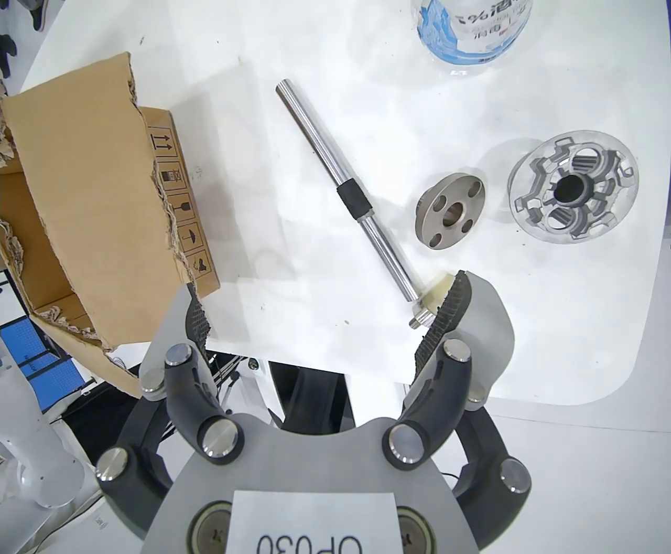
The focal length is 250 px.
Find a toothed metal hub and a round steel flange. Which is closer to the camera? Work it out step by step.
Toothed metal hub: at (573, 188), depth ≈ 11.4 cm
Round steel flange: at (450, 211), depth ≈ 17.7 cm
Compare the depths: 11.4 < 17.7
Closer: toothed metal hub
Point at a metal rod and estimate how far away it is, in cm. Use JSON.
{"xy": [347, 195], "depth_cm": 22.3}
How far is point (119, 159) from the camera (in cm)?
18.0
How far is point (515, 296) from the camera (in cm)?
20.2
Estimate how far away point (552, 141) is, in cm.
12.1
